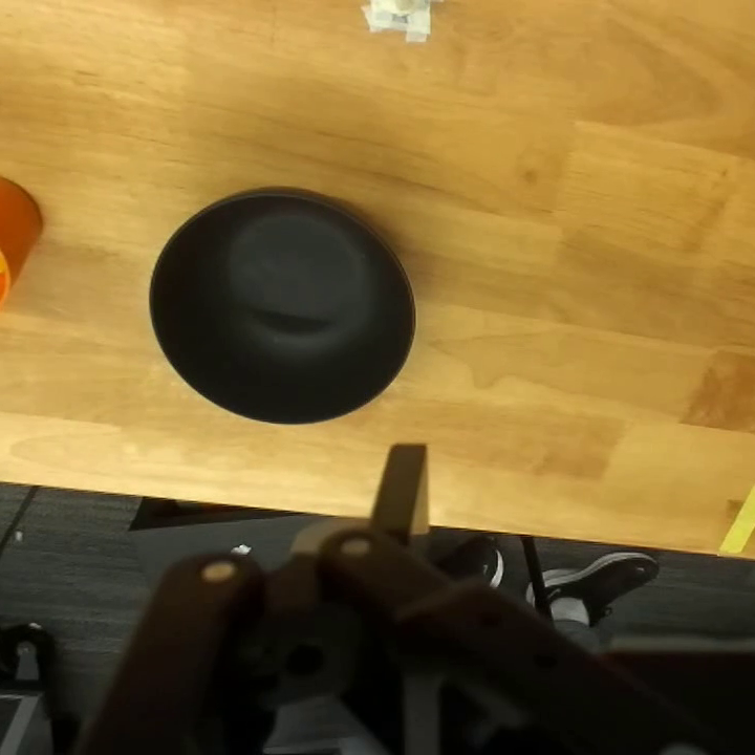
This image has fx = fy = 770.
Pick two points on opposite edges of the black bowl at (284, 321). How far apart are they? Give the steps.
True size ~ 17.0 cm
Edge pixels: (191, 218), (372, 398)
Size in pixels = sqrt((372 - 191)**2 + (398 - 218)**2) = 255 px
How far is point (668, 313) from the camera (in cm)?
61.3
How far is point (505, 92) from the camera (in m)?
0.507
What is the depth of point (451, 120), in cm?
51.3
